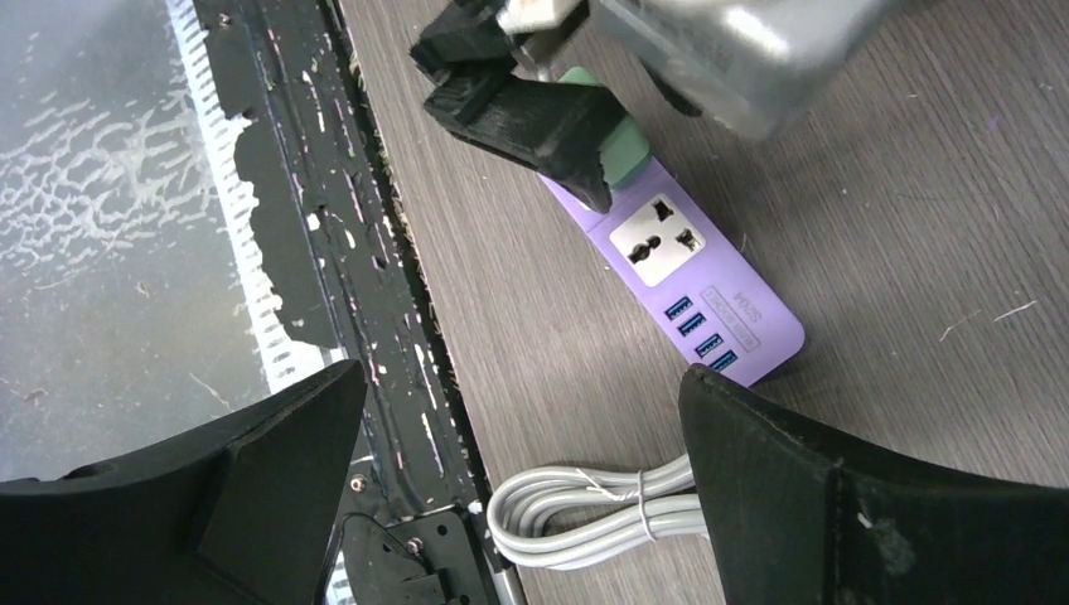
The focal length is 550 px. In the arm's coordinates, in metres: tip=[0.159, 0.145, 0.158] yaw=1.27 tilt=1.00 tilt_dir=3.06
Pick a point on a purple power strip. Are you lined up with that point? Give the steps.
Purple power strip: pixel (710, 299)
Spot straight below the gripper: (611, 366)
Gap right in the picture: about 0.051 m
Gap up in the picture: about 0.031 m
Picture right, in the arm's axes = (cos(yaw), sin(yaw)) = (cos(1.27), sin(1.27)) = (0.296, 0.955)
Picture up, in the arm's axes = (-sin(yaw), cos(yaw)) = (-0.955, 0.296)
Move = gap right * picture right + gap up * picture up = 0.051 * (0.296, 0.955) + 0.031 * (-0.955, 0.296) = (-0.015, 0.058) m
Goal = tip + move = (0.159, 0.145) + (-0.015, 0.058) = (0.144, 0.203) m
Distance to move = sqrt((-0.015)^2 + 0.058^2) = 0.060 m
Lined up (within 0.02 m)? 0.060 >= 0.02, so no
